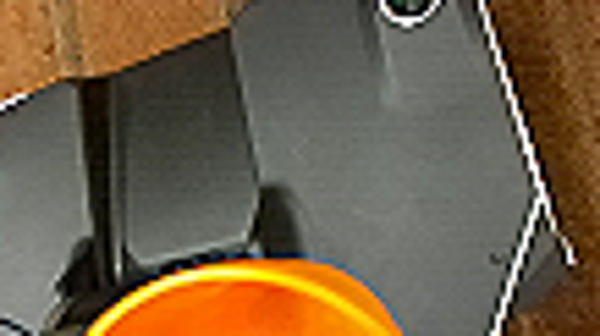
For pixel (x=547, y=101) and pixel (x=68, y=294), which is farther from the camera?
pixel (x=547, y=101)
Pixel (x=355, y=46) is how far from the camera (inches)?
17.4
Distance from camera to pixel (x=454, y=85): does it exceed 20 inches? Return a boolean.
false
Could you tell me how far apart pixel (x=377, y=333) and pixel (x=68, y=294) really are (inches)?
18.7
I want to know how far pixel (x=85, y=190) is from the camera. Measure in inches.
20.9
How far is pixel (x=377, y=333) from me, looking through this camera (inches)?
4.4
